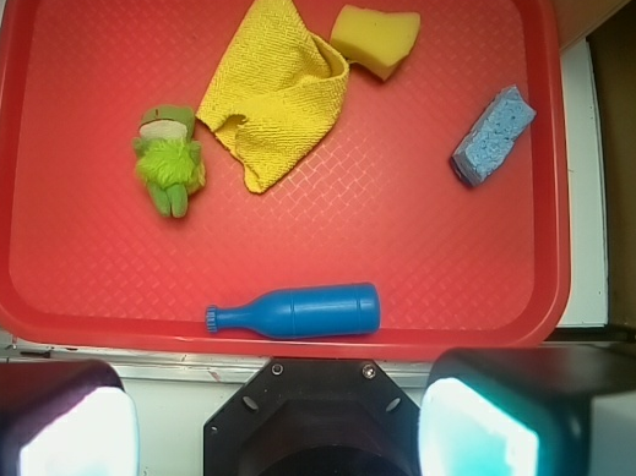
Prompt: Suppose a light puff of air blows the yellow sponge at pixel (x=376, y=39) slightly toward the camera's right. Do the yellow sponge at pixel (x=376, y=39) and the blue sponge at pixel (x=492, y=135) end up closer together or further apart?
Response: closer together

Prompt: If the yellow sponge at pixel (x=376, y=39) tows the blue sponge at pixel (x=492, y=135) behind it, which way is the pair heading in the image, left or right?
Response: left

